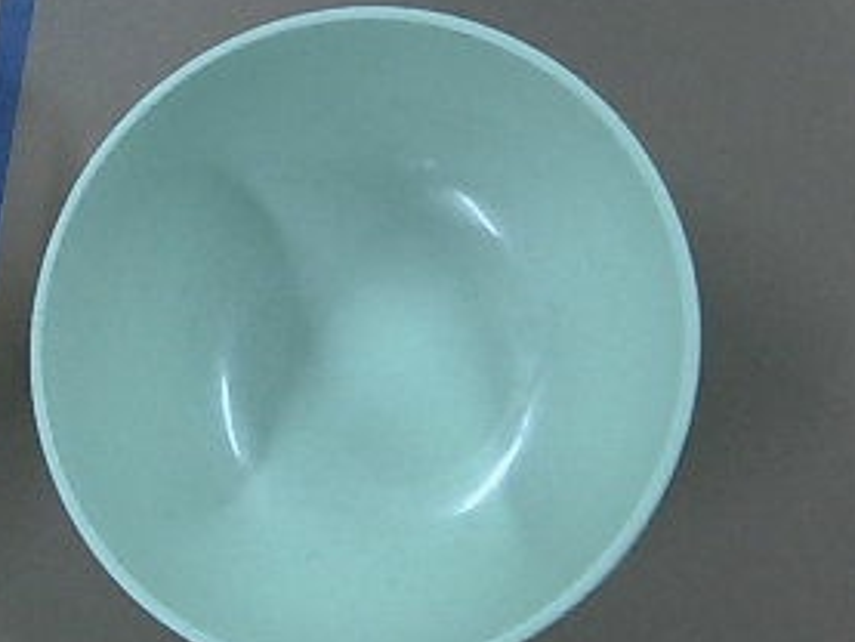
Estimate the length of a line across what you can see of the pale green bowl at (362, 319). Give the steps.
Actual span ≈ 13.4 cm
Edges: (32, 347), (699, 347)
Span in pixels = 699 − 32 = 667 px
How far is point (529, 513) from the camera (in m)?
0.309
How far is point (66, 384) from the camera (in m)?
0.303
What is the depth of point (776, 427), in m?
0.315
